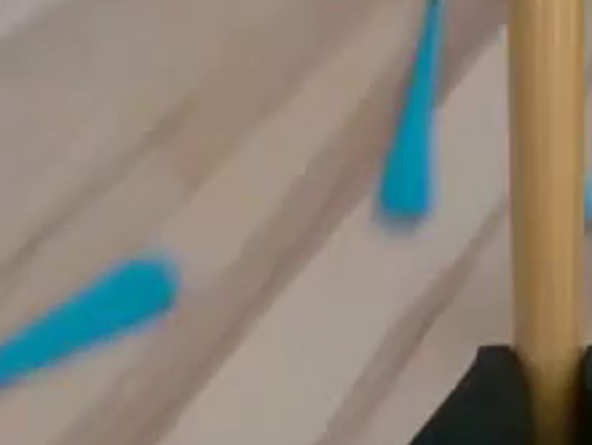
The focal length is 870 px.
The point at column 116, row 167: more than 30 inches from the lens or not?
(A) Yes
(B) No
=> B
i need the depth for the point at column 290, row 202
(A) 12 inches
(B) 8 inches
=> A
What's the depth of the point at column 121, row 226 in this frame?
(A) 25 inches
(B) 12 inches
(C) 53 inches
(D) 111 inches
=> B
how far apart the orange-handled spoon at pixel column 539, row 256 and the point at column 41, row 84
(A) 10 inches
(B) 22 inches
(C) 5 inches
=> A
